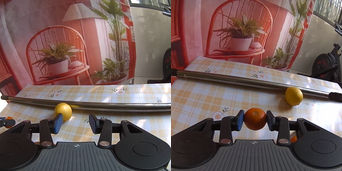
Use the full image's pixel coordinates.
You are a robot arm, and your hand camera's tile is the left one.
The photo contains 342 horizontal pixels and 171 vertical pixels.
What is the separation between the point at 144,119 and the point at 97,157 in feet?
0.855

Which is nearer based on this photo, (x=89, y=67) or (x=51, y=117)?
(x=51, y=117)

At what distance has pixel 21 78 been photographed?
23.31 inches

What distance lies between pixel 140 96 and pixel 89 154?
0.341m

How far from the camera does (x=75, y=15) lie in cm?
52.3

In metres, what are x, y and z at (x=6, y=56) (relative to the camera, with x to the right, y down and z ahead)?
(-0.516, -0.208, 0.477)

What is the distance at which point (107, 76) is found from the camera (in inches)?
33.18

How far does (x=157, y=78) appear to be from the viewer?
3.799ft

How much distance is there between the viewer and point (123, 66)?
2.743 feet

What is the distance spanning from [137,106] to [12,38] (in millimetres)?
739

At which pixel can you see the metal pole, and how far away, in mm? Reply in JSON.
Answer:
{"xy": [107, 105], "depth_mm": 284}

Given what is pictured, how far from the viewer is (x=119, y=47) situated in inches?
29.20

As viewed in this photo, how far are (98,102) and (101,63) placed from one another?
0.531m

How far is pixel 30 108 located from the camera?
0.376m

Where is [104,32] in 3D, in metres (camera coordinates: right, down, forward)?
(0.150, -0.395, 0.650)

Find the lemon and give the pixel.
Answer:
(63, 111)

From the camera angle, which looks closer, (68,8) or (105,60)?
(68,8)

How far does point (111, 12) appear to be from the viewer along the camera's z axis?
0.580 m
